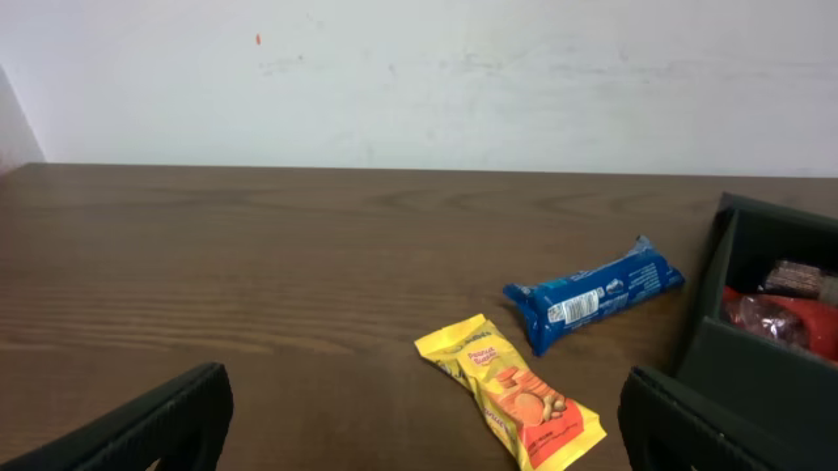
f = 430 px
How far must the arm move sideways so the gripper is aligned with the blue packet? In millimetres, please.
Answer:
right by 121 mm
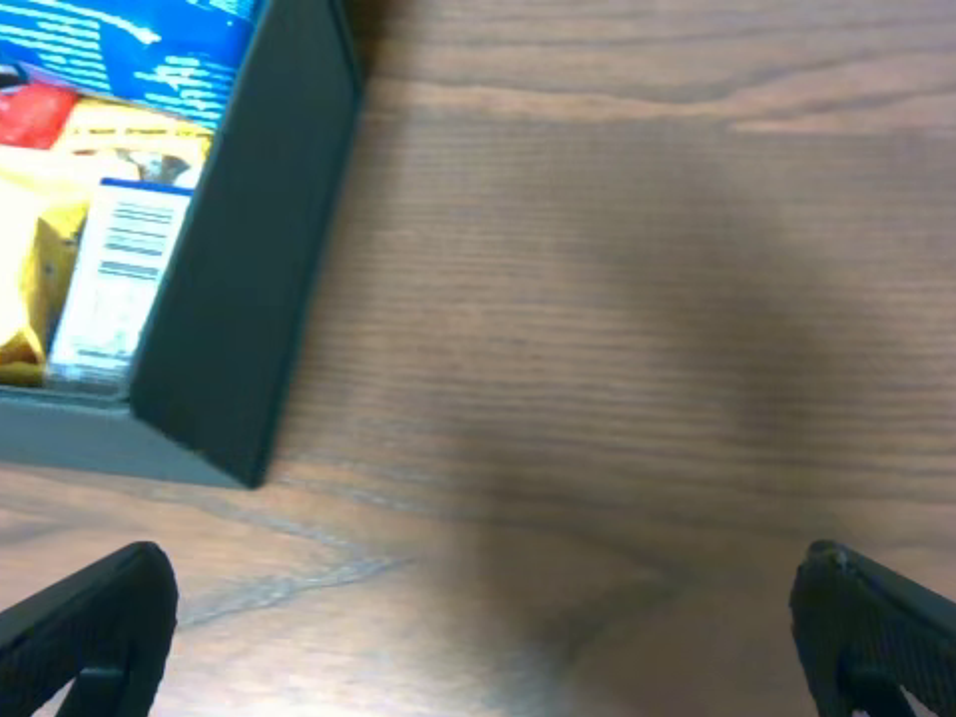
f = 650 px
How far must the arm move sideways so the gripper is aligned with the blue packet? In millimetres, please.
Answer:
left by 108 mm
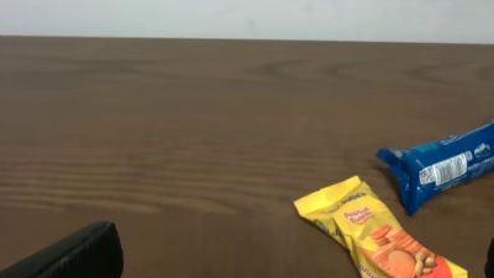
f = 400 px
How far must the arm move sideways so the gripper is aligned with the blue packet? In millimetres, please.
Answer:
right by 109 mm
